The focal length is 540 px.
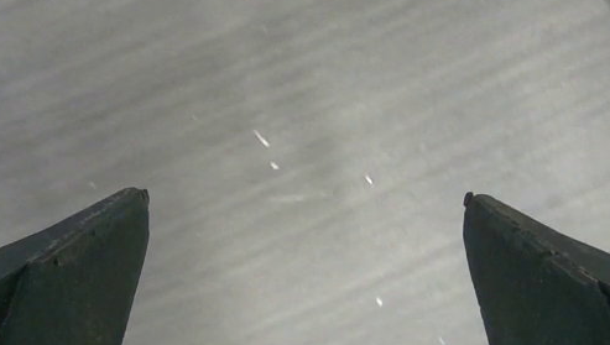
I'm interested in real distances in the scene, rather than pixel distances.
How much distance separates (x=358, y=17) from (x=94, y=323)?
0.236 m

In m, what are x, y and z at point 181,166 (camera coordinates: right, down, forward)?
(-0.071, -0.004, 0.311)

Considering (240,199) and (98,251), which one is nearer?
(98,251)

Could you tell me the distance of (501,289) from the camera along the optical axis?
4.69 inches

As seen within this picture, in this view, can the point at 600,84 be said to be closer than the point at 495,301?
No

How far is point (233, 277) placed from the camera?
1.049 ft

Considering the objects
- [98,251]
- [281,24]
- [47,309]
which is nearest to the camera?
[47,309]

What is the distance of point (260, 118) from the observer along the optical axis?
0.309m

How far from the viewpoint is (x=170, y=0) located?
0.300 metres

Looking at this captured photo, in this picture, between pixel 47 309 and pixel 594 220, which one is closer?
pixel 47 309

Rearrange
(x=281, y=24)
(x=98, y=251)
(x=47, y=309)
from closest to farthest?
(x=47, y=309)
(x=98, y=251)
(x=281, y=24)

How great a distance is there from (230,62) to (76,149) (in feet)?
0.335

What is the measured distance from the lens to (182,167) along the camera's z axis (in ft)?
1.022

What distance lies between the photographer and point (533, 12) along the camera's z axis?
0.306m

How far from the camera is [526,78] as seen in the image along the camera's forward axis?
1.019ft

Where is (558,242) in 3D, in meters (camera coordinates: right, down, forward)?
(0.048, 0.013, 0.101)

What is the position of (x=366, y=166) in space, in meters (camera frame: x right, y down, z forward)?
(0.036, -0.004, 0.314)

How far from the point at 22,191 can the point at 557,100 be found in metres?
0.317

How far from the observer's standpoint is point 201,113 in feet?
1.011

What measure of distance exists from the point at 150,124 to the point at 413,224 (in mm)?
165

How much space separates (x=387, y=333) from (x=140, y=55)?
0.717ft

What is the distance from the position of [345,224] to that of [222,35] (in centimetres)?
13.1

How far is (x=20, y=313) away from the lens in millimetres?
86
